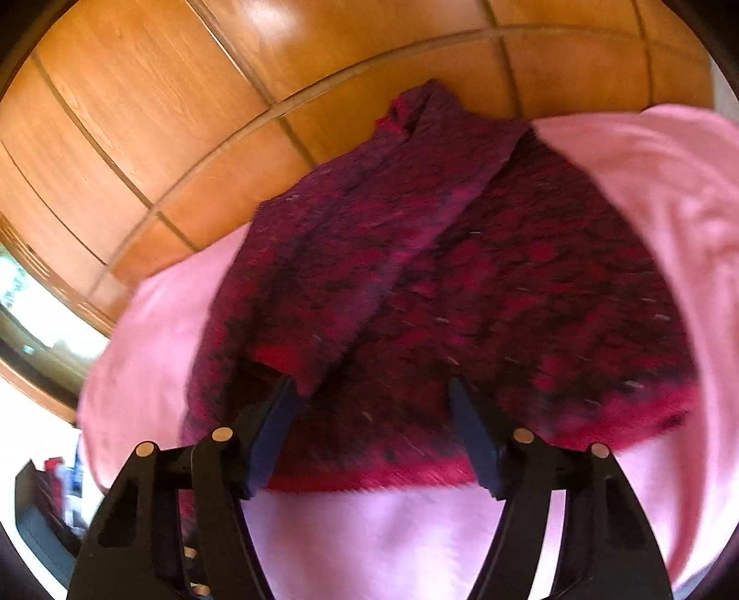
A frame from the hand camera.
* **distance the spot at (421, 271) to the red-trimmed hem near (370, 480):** 4.9 inches
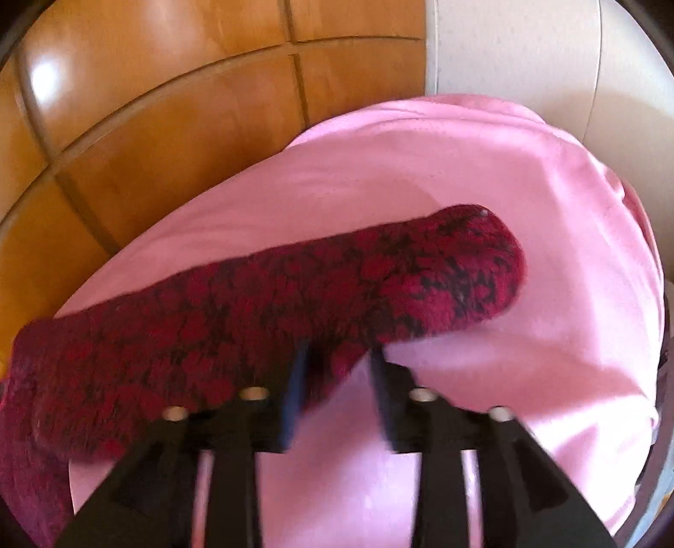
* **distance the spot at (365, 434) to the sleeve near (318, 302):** 3.5 inches
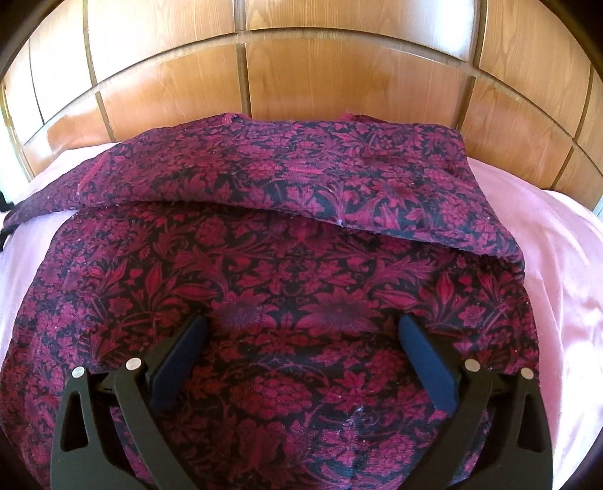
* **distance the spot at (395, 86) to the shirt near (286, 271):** 14.2 inches
